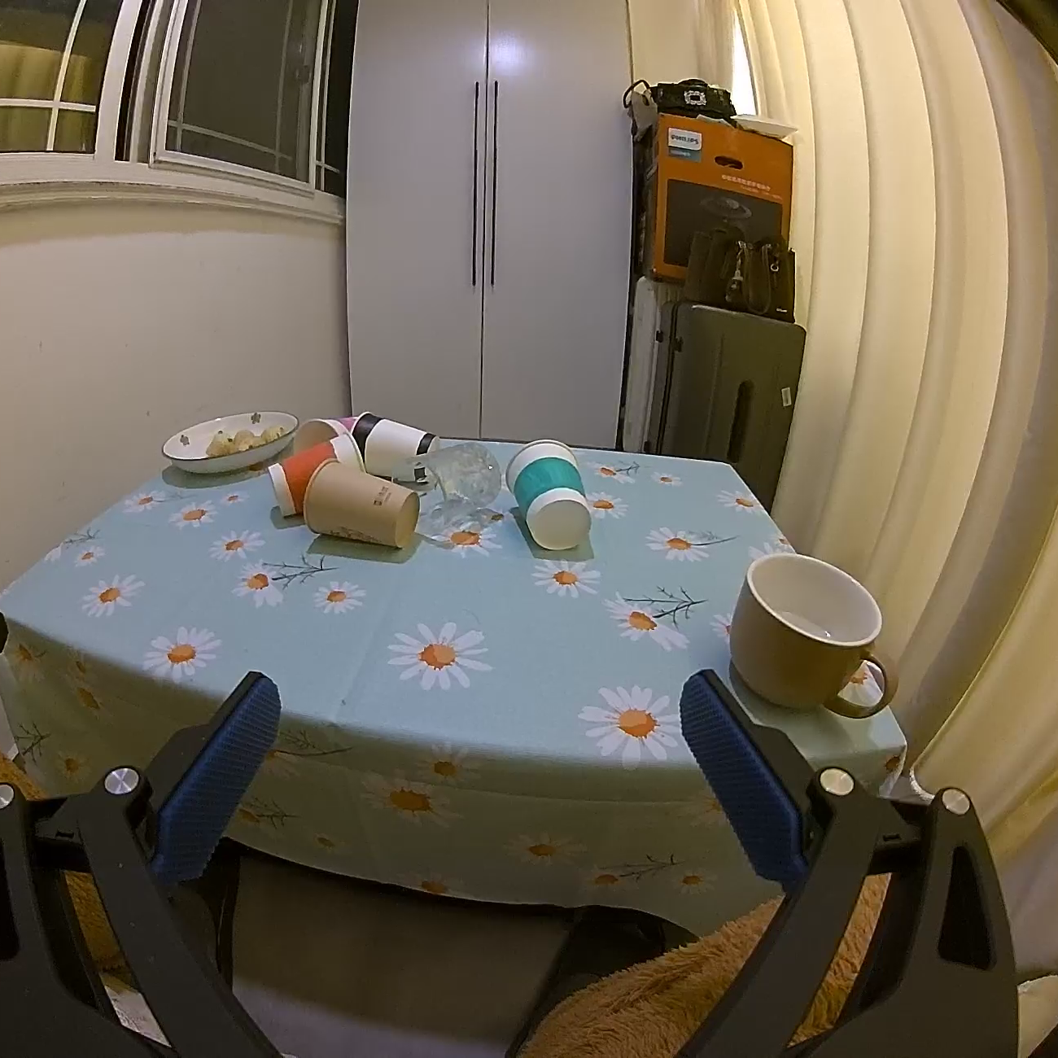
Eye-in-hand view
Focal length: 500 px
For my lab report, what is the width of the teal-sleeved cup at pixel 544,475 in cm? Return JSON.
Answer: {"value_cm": 6.0}
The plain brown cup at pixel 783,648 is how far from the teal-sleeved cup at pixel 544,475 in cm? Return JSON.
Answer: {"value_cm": 25.8}
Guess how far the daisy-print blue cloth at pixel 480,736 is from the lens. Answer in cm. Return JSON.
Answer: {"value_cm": 26.5}
